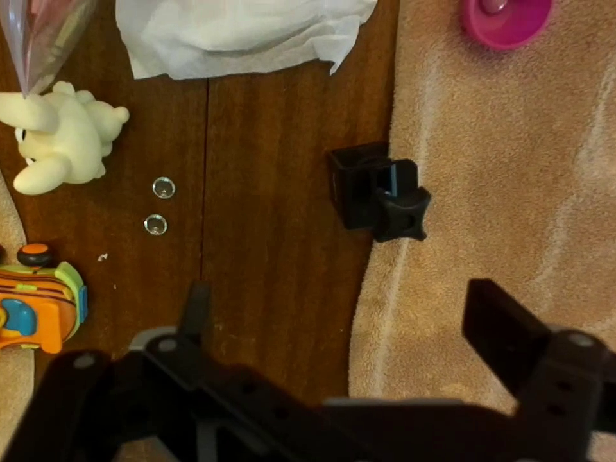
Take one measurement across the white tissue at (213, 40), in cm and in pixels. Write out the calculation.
True size ~ 17.3 cm
Edges: (122, 40), (355, 40)
Apparent size = 355 - 122 = 233 px
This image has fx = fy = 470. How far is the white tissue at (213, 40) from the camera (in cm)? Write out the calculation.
Distance from the camera = focal length * true size / apparent size = 470 * 17.3 / 233 = 34.9 cm
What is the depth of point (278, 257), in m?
0.430
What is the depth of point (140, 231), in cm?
42.0
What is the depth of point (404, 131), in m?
0.375
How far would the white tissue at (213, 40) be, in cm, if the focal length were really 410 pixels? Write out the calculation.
Distance from the camera = focal length * true size / apparent size = 410 * 17.3 / 233 = 30.4 cm
